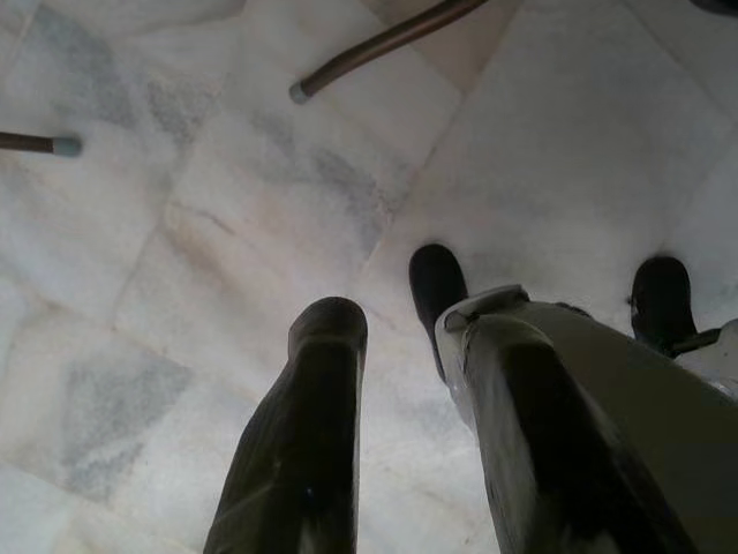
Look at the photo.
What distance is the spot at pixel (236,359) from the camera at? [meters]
0.661 m from the camera.

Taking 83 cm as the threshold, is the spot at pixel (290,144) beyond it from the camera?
No.

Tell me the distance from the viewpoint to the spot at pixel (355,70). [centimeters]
61.4 cm, roughly.

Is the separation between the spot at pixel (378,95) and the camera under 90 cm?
Yes.

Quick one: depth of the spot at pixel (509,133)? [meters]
I'd estimate 0.617 m.

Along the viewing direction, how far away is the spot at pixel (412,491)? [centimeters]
I'd say 66.6 cm.

